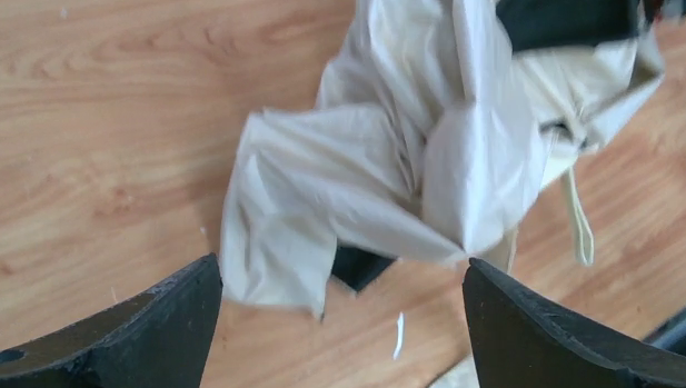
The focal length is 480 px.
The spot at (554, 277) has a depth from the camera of 16.2 inches.
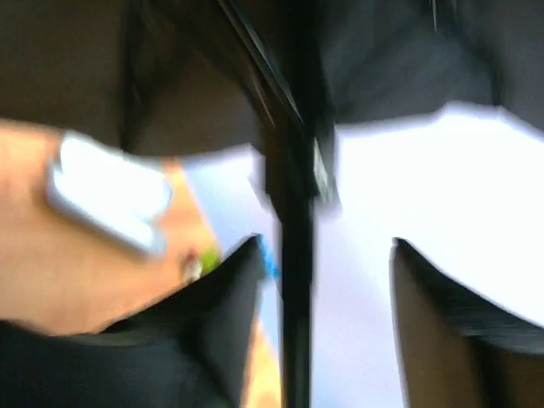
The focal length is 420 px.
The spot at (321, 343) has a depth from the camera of 31.3 inches.
